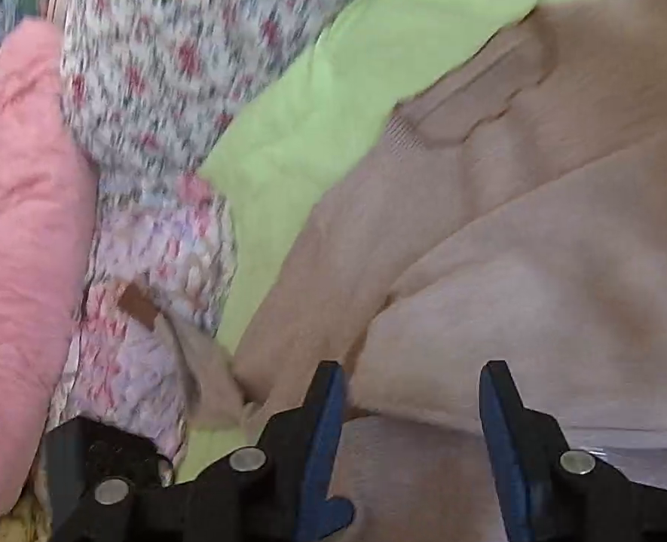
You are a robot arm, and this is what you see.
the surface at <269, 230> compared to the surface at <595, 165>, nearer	The surface at <595, 165>
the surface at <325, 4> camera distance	15.6 in
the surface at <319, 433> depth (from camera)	3.9 in
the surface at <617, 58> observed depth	7.4 in
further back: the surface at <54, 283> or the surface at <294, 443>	The surface at <54, 283>
